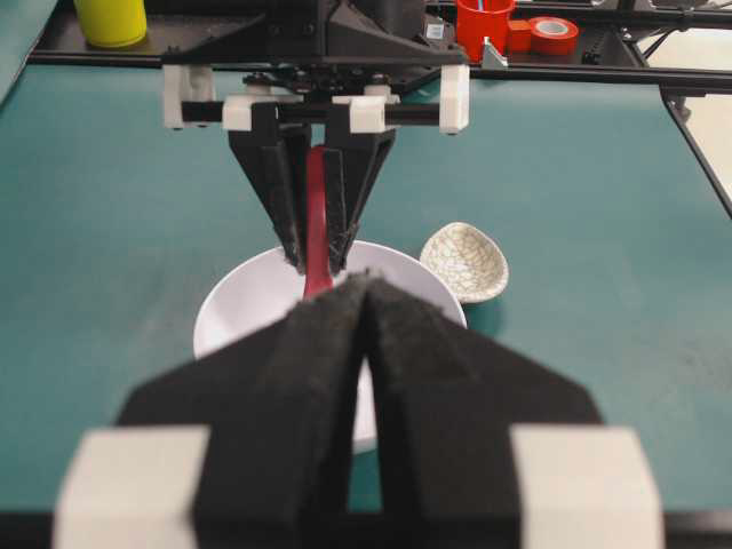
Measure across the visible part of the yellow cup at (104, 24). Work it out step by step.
Real size ≈ 7.0 cm
Edges: (80, 24), (145, 24)
Size in the image = 145 - 80 = 65 px
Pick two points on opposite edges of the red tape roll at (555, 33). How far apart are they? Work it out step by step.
Real size ≈ 5.4 cm
Edges: (531, 36), (578, 36)
Size in the image = 578 - 531 = 47 px
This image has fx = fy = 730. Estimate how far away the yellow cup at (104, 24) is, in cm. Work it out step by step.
Depth = focal length · real size / size in the image = 730 · 7.0 / 65 = 78.6 cm
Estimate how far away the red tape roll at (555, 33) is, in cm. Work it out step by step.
Depth = focal length · real size / size in the image = 730 · 5.4 / 47 = 83.9 cm
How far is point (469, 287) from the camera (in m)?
0.53
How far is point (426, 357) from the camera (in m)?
0.08
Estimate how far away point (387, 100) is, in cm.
31.0
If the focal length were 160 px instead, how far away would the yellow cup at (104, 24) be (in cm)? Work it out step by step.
Depth = focal length · real size / size in the image = 160 · 7.0 / 65 = 17.2 cm
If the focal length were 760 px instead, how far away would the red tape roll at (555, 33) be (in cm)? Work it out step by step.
Depth = focal length · real size / size in the image = 760 · 5.4 / 47 = 87.3 cm
